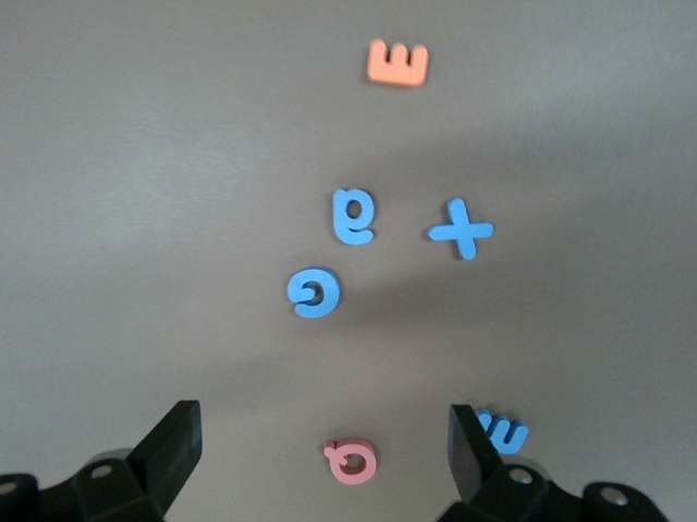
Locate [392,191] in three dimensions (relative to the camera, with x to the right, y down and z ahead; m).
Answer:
(0.025, -0.045, 0.256)

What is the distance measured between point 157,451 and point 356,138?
0.192 metres

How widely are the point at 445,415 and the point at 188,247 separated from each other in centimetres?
20.4

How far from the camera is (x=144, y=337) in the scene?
276 mm

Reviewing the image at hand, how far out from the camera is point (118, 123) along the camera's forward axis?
0.247m

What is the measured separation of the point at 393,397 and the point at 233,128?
20.0 centimetres

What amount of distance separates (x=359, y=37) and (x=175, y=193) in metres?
0.142

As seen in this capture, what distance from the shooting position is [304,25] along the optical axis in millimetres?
236

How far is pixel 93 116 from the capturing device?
9.69 inches

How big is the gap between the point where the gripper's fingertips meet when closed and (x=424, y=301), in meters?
0.127

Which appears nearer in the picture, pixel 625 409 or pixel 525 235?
pixel 525 235

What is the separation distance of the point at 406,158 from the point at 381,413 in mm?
170

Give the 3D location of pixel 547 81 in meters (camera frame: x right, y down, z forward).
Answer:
(0.113, -0.107, 0.242)

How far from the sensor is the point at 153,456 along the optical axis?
0.118 meters

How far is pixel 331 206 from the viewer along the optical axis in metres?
0.258

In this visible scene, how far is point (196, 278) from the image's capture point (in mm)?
268

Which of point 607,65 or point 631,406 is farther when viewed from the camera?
point 631,406

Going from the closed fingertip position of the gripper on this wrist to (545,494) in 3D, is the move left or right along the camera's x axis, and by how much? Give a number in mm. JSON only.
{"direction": "right", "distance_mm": 56}

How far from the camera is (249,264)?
0.872 ft

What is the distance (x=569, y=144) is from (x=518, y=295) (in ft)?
0.317

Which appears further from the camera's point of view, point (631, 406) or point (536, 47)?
point (631, 406)

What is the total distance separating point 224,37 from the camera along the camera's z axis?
0.237 m

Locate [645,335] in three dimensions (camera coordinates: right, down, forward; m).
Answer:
(0.194, 0.046, 0.277)

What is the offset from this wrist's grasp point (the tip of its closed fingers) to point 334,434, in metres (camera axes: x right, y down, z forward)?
(-0.002, 0.055, 0.128)

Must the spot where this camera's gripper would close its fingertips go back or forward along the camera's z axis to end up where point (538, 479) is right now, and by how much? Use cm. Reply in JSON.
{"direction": "back", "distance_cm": 6.0}
